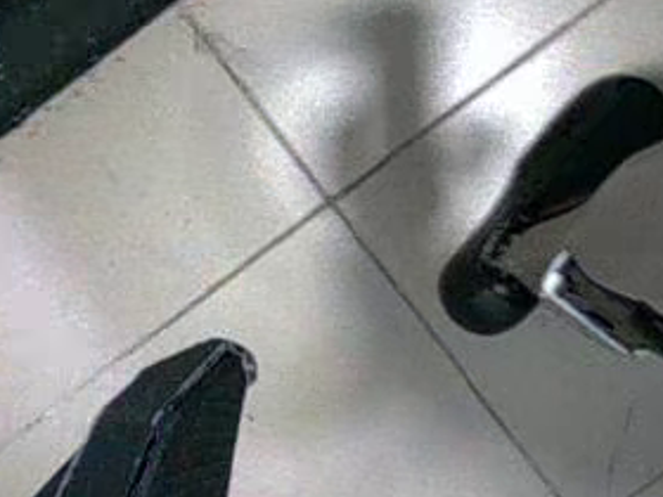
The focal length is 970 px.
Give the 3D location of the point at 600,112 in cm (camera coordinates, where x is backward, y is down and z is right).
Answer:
(-60.0, -8.7, 17.2)

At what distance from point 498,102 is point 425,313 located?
0.148 metres

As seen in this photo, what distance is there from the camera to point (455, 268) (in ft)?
2.069

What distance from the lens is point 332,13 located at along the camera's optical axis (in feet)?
2.015

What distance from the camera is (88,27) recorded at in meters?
0.623

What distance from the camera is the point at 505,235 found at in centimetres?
60.0

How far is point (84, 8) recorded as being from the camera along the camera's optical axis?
0.622m

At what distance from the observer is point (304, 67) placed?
622 mm

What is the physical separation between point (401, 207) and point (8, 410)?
0.295 meters

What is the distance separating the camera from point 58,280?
0.662m

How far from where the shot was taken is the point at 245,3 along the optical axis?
2.034 ft

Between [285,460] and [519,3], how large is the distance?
0.342 meters

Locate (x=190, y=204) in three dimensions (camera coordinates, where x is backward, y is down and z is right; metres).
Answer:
(-0.647, -0.028, -0.089)

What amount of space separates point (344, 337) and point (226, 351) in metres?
0.549

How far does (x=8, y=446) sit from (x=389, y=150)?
323mm

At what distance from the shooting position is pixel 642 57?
60.0 cm

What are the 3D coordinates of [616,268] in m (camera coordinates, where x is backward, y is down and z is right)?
(-0.350, 0.007, 0.106)

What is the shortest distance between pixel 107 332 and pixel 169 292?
4.9 cm
